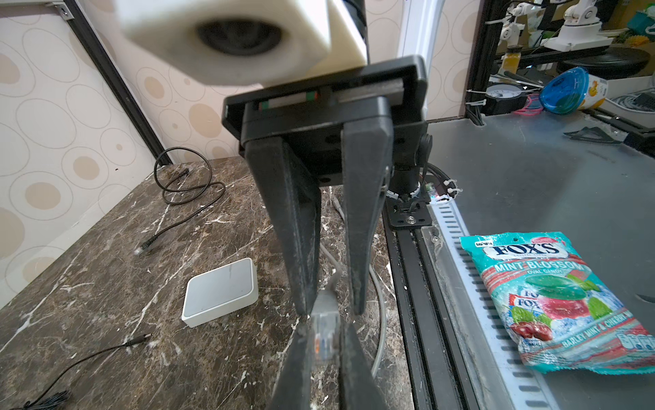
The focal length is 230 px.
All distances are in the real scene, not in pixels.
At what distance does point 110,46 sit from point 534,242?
1.054 m

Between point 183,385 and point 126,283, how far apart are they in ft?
0.800

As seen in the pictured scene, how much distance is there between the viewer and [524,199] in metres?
0.401

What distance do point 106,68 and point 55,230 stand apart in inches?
17.05

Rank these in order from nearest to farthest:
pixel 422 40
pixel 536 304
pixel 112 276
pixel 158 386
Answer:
pixel 536 304 < pixel 158 386 < pixel 422 40 < pixel 112 276

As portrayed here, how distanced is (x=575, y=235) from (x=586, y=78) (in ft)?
1.448

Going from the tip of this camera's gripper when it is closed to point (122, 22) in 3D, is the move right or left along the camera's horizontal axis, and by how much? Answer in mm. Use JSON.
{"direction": "left", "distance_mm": 33}

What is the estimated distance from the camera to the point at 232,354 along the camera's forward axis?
0.294m

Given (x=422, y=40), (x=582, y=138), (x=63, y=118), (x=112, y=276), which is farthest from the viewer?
(x=63, y=118)

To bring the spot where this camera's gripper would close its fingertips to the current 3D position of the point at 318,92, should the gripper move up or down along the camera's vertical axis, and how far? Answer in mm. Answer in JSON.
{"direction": "up", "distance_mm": 100}

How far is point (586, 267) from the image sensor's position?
27.9cm

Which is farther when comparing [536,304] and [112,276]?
[112,276]

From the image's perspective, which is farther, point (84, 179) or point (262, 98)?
point (84, 179)

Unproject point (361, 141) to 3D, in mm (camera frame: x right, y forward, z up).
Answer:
(15, 95, 25)

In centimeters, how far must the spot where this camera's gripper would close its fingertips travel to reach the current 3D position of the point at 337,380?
21.0

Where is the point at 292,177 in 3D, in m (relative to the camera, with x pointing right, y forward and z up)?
(-0.015, 0.108, 0.012)

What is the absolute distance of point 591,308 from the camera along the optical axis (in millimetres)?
237

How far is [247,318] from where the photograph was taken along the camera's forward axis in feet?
1.074

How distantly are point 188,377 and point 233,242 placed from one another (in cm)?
21.1

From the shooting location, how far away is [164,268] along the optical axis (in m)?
0.427

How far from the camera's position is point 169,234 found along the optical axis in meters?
0.497

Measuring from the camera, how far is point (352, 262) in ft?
0.326

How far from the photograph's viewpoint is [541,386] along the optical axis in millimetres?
223

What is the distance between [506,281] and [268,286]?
0.320 metres

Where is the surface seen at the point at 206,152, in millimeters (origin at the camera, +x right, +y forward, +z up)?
(-418, 813, 175)

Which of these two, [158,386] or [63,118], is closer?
[158,386]

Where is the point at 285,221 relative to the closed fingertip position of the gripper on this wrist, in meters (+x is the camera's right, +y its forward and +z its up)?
(-0.017, 0.012, 0.044)
